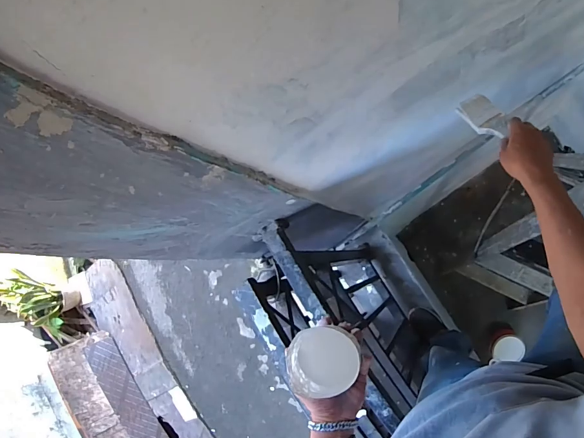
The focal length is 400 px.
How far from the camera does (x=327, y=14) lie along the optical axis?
320 millimetres

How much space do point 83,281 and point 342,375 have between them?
2.556m

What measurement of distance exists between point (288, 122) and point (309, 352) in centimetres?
27.9

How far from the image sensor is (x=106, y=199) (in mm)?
372

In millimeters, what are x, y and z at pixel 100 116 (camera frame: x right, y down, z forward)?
(-151, -69, 272)

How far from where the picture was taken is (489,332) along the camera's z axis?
1825mm

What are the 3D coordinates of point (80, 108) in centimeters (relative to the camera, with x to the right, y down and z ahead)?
(-16.0, -7.1, 25.3)

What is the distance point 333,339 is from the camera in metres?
0.445

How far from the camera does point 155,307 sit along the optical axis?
2.429 meters

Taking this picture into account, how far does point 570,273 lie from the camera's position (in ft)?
1.234

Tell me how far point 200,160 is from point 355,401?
1.171 ft

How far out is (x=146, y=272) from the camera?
2.498 meters

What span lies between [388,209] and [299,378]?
2.933ft

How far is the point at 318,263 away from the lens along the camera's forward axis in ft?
2.901

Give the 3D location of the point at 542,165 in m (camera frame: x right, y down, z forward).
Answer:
(0.334, -0.066, 0.454)

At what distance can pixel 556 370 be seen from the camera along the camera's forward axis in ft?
1.521
